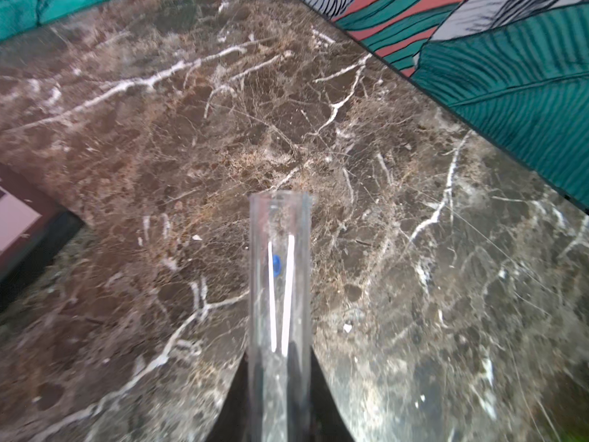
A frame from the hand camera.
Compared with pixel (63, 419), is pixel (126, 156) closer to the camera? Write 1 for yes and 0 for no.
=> 0
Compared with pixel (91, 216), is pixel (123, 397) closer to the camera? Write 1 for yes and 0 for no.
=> 1
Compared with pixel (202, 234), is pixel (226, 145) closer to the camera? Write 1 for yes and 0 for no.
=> 0
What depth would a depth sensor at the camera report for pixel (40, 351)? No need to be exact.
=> 172 mm.
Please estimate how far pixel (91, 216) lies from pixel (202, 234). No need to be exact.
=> 102 mm.
